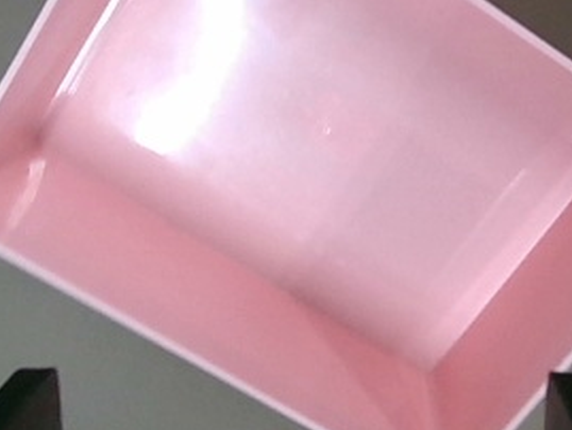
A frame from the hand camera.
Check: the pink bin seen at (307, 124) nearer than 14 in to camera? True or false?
False
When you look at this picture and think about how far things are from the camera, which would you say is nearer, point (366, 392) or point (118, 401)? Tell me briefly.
I'd say point (366, 392).
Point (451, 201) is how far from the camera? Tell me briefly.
Its depth is about 20.1 in.
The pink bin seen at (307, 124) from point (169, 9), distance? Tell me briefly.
Estimated: 4.2 in.
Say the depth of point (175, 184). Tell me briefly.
Close to 20.4 in.
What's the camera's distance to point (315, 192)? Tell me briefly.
Roughly 20.2 in.
